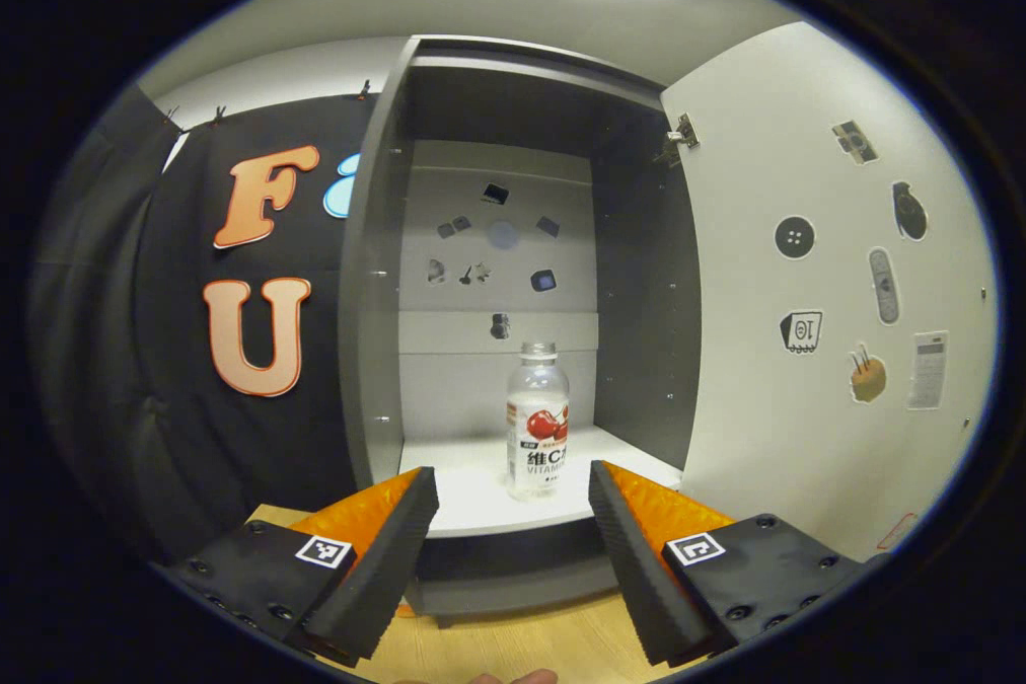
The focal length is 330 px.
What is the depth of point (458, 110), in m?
0.404
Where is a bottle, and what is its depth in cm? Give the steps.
Location: (536, 383)
Endpoints: (507, 421), (567, 421)
Size in pixels = 567 - 507 = 60 px
Real size ≈ 6.1 cm
Distance from the camera = focal length · real size / size in pixels = 330 · 6.1 / 60 = 33.5 cm
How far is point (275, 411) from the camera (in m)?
0.593
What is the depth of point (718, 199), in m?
0.299
